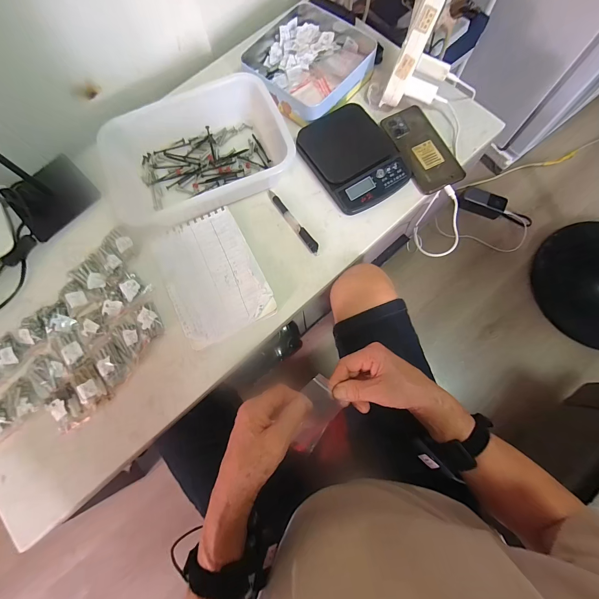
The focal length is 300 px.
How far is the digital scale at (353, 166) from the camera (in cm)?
50.5
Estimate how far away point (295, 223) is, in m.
0.483
